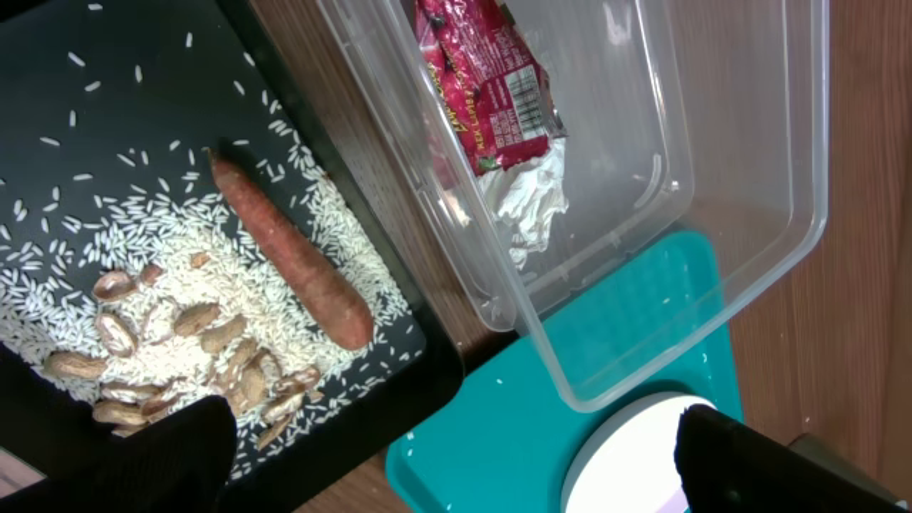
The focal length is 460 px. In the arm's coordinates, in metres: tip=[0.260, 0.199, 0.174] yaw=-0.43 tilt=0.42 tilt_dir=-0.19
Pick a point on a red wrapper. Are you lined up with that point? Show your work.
Red wrapper: at (485, 71)
Going straight down, the gripper lands at: (324, 210)
Error right in the picture ≈ 0.075 m
Error up in the picture ≈ 0.071 m
Picture right, in the arm's axes = (cos(yaw), sin(yaw)) = (cos(-0.43), sin(-0.43)) = (0.909, -0.417)
Picture up, in the arm's axes = (-sin(yaw), cos(yaw)) = (0.417, 0.909)
Move = error right × picture right + error up × picture up = 0.075 × (0.909, -0.417) + 0.071 × (0.417, 0.909) = (0.098, 0.033) m
Target = tip + move = (0.260, 0.199) + (0.098, 0.033) = (0.358, 0.232) m
Length of the move = √(0.098² + 0.033²) = 0.103 m
Lined up (within 0.02 m)? 0.103 ≥ 0.02, so no
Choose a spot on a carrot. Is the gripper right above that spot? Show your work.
Carrot: at (292, 250)
Going straight down, the gripper lands at: (324, 210)
Error right in the picture ≈ -0.020 m
Error up in the picture ≈ -0.015 m
Picture right, in the arm's axes = (cos(yaw), sin(yaw)) = (cos(-0.43), sin(-0.43)) = (0.909, -0.417)
Picture up, in the arm's axes = (-sin(yaw), cos(yaw)) = (0.417, 0.909)
Move = error right × picture right + error up × picture up = -0.020 × (0.909, -0.417) + (-0.015) × (0.417, 0.909) = (-0.024, -0.005) m
Target = tip + move = (0.260, 0.199) + (-0.024, -0.005) = (0.236, 0.194) m
Length of the move = √((-0.024)² + (-0.005)²) = 0.025 m
Lined up (within 0.02 m)? 0.025 ≥ 0.02, so no
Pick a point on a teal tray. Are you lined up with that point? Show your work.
Teal tray: at (499, 416)
Going straight down, the gripper lands at: (324, 210)
Error right in the picture ≈ 0.115 m
Error up in the picture ≈ -0.175 m
Picture right, in the arm's axes = (cos(yaw), sin(yaw)) = (cos(-0.43), sin(-0.43)) = (0.909, -0.417)
Picture up, in the arm's axes = (-sin(yaw), cos(yaw)) = (0.417, 0.909)
Move = error right × picture right + error up × picture up = 0.115 × (0.909, -0.417) + (-0.175) × (0.417, 0.909) = (0.032, -0.207) m
Target = tip + move = (0.260, 0.199) + (0.032, -0.207) = (0.292, -0.008) m
Length of the move = √(0.032² + (-0.207)²) = 0.209 m
Lined up (within 0.02 m)? 0.209 ≥ 0.02, so no
